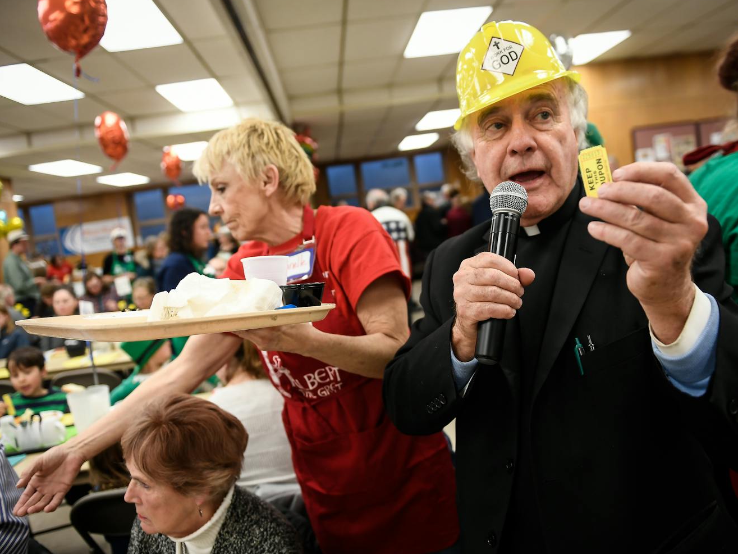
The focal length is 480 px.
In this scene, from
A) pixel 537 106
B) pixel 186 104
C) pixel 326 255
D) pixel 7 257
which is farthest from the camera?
pixel 186 104

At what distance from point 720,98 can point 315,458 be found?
32.9 feet

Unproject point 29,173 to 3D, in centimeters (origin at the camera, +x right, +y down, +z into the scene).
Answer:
(-417, -126, 598)

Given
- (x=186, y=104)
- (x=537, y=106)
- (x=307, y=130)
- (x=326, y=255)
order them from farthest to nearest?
(x=307, y=130) → (x=186, y=104) → (x=326, y=255) → (x=537, y=106)

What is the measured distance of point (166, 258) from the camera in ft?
11.7

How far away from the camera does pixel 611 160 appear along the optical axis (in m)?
6.45

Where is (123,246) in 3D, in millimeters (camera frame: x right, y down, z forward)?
(-4073, -496, 8056)

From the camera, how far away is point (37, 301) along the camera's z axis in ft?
19.5

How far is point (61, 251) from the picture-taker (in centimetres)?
1409

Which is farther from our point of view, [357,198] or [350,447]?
[357,198]

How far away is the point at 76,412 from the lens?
2146 mm

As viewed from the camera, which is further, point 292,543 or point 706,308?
point 292,543

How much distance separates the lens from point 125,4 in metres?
4.01

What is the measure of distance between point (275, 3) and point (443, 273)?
15.8 feet

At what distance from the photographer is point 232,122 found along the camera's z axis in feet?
25.6

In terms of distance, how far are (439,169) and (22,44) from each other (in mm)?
14144

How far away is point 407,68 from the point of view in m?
7.62

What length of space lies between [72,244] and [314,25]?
11.9m

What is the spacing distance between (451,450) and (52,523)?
327 centimetres

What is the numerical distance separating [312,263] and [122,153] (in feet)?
14.4

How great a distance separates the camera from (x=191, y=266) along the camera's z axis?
349cm

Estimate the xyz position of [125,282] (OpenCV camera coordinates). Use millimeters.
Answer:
(-1834, 41, 3668)

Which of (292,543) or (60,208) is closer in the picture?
(292,543)
